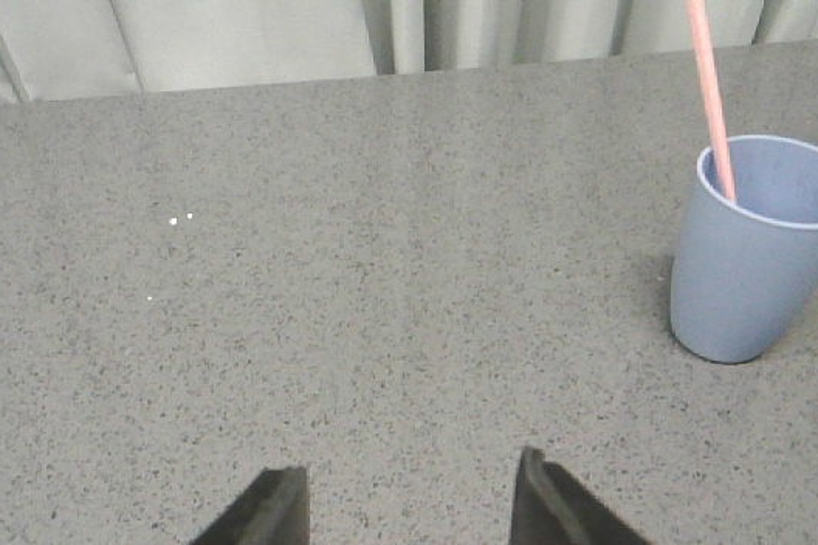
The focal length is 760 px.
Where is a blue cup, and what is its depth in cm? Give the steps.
Location: (753, 256)
Edge pixels: (681, 342), (807, 144)
Size in the image = √((807 − 681)² + (342 − 144)²) = 235 px
Real size ≈ 11.9 cm
Distance from the camera = focal length × real size / size in the image = 760 × 11.9 / 235 = 38.5 cm
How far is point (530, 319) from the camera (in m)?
0.450
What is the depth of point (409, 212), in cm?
52.3
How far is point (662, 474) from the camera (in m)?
0.374
